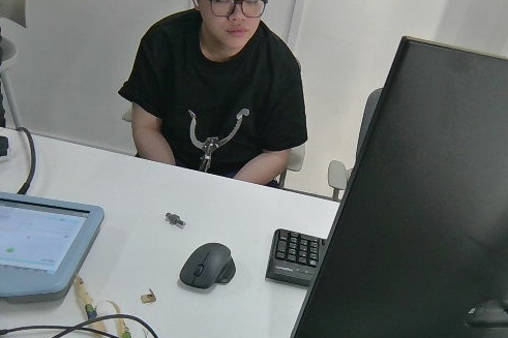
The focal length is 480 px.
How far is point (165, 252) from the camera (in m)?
0.79
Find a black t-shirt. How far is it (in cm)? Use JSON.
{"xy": [174, 82], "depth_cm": 130.9}
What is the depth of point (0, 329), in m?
0.59
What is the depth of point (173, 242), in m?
0.82
